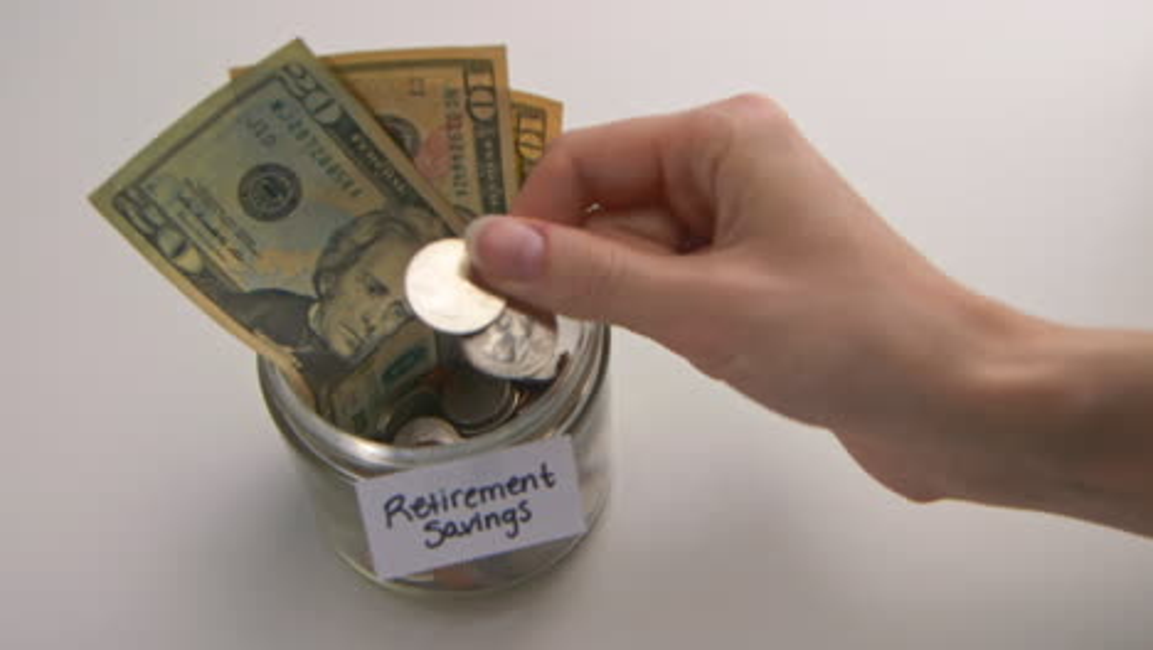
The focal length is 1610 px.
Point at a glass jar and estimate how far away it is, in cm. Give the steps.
Location: (378, 459)
Opposite edges: (309, 488), (607, 434)
Size in pixels = √((607 − 309)² + (488 − 434)²) = 303 px
Real size ≈ 7.4 cm
Depth = focal length × real size ÷ size in pixels = 1610 × 7.4 ÷ 303 = 39.3 cm
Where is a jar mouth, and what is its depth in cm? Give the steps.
Location: (501, 437)
Opposite edges: (282, 432), (602, 380)
Size in pixels = √((602 − 282)² + (432 − 380)²) = 324 px
Real size ≈ 7.8 cm
Depth = focal length × real size ÷ size in pixels = 1610 × 7.8 ÷ 324 = 38.8 cm
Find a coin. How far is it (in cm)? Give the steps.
Location: (516, 345)
Opposite edges: (461, 348), (555, 343)
Size in pixels = √((555 − 461)² + (348 − 343)²) = 94 px
Real size ≈ 2.4 cm
Depth = focal length × real size ÷ size in pixels = 1610 × 2.4 ÷ 94 = 41.1 cm
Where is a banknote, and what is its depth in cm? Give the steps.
Location: (289, 225)
Opposite edges: (186, 116), (427, 368)
Size in pixels = √((427 − 186)² + (368 − 116)²) = 349 px
Real size ≈ 8.7 cm
Depth = focal length × real size ÷ size in pixels = 1610 × 8.7 ÷ 349 = 40.1 cm
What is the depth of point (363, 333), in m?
0.42
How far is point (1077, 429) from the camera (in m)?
0.37
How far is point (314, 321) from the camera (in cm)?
41.2
